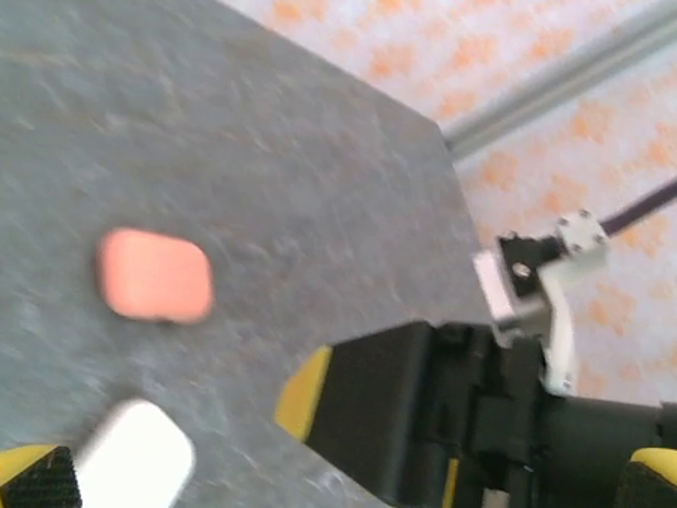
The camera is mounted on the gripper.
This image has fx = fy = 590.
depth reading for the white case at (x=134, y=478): 246 mm
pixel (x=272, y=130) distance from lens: 457 mm
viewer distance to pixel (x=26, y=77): 304 mm
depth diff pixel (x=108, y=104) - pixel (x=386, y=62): -268 mm
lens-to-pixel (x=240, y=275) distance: 368 mm
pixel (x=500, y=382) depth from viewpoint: 197 mm
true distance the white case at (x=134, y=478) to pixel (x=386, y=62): 485 mm
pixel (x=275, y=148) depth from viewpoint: 451 mm
